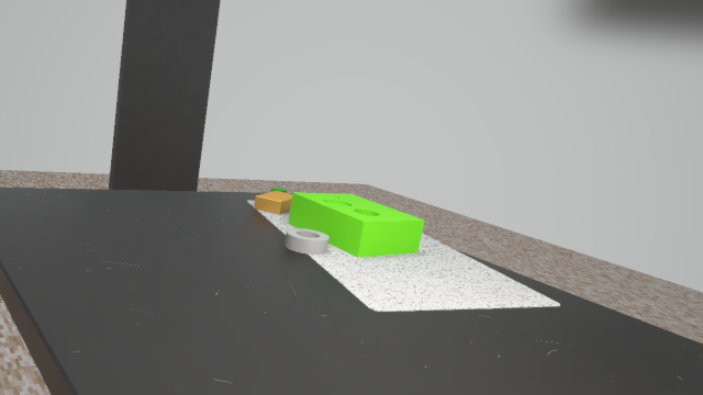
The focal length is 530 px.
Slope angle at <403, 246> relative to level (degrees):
90
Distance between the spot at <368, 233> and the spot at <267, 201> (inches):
10
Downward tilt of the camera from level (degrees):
10
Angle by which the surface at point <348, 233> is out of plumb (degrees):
0
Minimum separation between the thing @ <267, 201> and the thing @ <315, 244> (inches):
6
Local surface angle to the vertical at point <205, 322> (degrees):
90
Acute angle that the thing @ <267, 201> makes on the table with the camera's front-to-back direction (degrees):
14
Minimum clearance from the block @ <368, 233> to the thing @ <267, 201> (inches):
2
